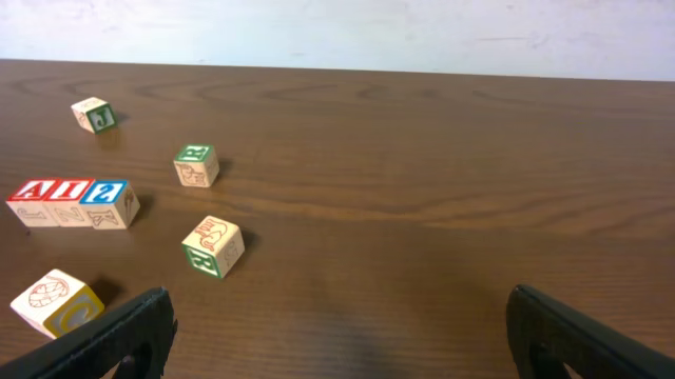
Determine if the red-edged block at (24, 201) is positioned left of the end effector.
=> Yes.
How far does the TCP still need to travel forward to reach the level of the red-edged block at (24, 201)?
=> 17.2 centimetres.
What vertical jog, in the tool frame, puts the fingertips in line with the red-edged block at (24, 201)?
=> Down: 5.3 centimetres.
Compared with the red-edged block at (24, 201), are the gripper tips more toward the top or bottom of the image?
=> Bottom.
